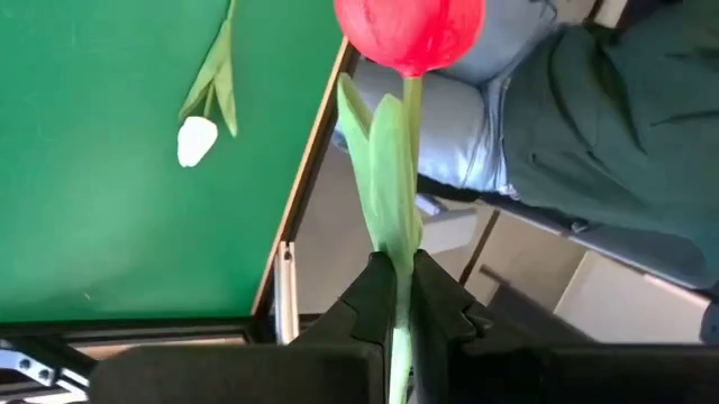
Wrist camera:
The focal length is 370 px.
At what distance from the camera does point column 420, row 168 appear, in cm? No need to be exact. Estimated at 80 centimetres.
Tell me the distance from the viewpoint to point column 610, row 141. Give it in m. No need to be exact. That's 0.62 metres.
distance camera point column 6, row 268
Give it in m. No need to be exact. Approximately 0.31 metres.
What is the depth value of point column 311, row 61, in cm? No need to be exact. It's 38 centimetres away.
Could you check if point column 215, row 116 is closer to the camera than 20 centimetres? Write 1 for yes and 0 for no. 0
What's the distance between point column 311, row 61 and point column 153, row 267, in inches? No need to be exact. Looks like 11 inches.
